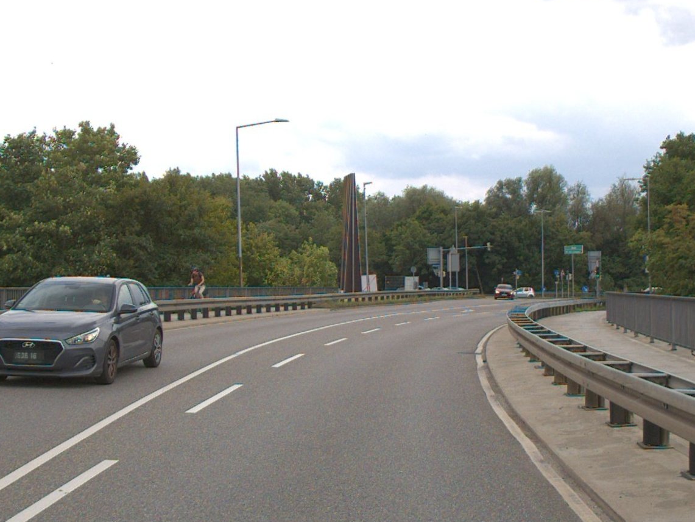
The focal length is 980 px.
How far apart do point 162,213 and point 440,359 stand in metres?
30.3

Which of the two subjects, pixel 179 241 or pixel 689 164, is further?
pixel 689 164

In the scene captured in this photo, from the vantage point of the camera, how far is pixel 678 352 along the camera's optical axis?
689 inches

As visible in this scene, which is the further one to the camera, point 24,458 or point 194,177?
point 194,177

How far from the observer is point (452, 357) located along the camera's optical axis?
20140 mm

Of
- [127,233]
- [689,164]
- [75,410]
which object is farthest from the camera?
[689,164]

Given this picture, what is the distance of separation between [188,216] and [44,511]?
41619mm

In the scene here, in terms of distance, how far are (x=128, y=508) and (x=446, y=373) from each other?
34.2 feet

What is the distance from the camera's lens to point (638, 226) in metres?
74.7

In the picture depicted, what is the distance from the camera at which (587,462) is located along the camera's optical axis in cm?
810

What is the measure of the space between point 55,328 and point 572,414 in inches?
283

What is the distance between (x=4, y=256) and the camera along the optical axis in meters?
43.5

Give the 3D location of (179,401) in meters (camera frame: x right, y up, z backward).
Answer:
(-2.03, -1.61, -11.78)

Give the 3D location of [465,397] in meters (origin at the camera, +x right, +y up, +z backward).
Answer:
(1.56, -1.72, -13.06)

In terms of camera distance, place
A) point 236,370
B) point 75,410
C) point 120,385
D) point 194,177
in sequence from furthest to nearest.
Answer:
point 194,177, point 236,370, point 120,385, point 75,410

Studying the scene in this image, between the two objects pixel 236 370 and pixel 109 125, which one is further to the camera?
pixel 109 125

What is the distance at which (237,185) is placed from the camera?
156ft

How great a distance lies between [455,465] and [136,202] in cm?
3971

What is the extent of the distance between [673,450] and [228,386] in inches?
266

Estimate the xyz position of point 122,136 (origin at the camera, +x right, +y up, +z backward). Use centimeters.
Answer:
(-1146, 601, -4994)

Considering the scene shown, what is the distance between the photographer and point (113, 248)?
1680 inches

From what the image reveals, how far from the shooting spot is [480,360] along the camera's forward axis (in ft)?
61.5

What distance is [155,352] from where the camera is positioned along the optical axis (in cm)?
1656
